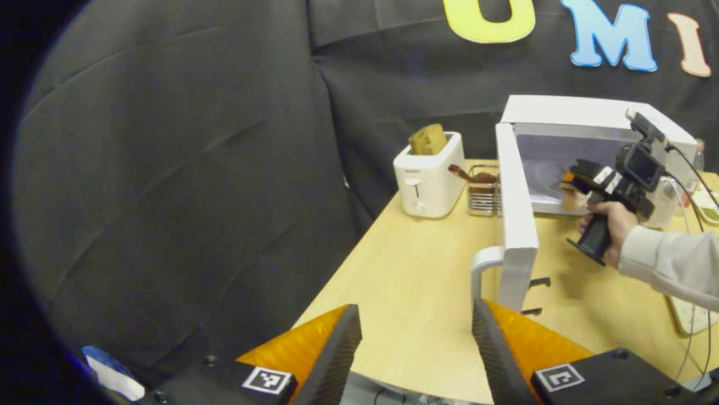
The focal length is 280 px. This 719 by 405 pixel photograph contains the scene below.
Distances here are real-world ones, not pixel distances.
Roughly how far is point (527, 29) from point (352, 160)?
910 millimetres

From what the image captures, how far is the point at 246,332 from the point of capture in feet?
2.633

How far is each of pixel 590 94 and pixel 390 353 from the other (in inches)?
42.21

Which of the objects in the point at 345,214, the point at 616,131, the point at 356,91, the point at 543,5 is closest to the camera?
the point at 616,131

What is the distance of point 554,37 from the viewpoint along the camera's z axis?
56.0 cm

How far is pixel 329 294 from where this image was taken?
0.570 meters

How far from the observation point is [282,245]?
924 millimetres

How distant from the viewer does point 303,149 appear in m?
0.936

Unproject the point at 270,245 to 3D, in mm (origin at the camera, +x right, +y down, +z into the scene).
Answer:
(-307, 166, 885)

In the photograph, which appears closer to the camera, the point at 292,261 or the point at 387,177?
the point at 292,261

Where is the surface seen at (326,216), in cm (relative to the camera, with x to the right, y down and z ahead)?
(-13.4, 6.1, 106.8)

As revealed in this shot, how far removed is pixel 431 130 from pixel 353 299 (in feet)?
1.647

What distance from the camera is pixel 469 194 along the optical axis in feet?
2.071

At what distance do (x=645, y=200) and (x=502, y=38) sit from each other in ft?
2.500

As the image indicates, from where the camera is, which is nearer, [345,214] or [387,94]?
[387,94]

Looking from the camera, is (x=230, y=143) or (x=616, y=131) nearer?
(x=616, y=131)

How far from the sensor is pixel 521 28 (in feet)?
1.942

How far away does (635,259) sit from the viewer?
0.184m

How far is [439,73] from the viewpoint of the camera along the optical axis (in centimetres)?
80.9

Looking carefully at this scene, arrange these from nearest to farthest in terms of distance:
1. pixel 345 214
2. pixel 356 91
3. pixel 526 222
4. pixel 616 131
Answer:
pixel 526 222 < pixel 616 131 < pixel 356 91 < pixel 345 214

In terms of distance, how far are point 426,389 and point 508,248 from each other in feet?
1.024

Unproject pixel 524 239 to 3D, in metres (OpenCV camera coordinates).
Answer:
(0.152, 0.042, 0.218)

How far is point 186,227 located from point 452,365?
0.730 m
